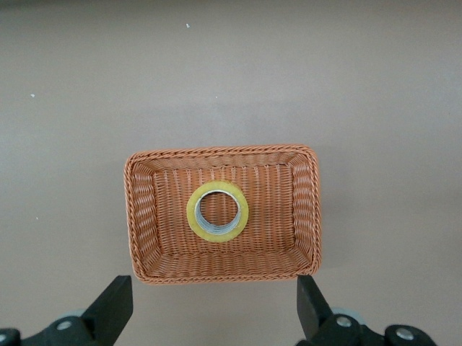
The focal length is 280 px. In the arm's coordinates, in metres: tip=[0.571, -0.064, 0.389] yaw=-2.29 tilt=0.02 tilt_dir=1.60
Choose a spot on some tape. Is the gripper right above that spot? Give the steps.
Tape: at (217, 210)
Going straight down, the gripper lands at: (231, 189)
Offset right in the image ~ -0.029 m
Offset up in the image ~ -0.048 m
Image right, in the arm's axes = (cos(yaw), sin(yaw)) = (cos(-2.29), sin(-2.29)) = (-0.659, -0.752)
Image up, in the arm's axes = (-sin(yaw), cos(yaw)) = (0.752, -0.659)
Move = offset right * image right + offset up * image up = -0.029 * (-0.659, -0.752) + (-0.048) * (0.752, -0.659) = (-0.017, 0.053) m
Goal = tip + move = (0.571, -0.064) + (-0.017, 0.053) = (0.554, -0.011) m
Length of the move = sqrt((-0.017)**2 + 0.053**2) = 0.056 m
Lined up (within 0.02 m)? 0.056 >= 0.02, so no
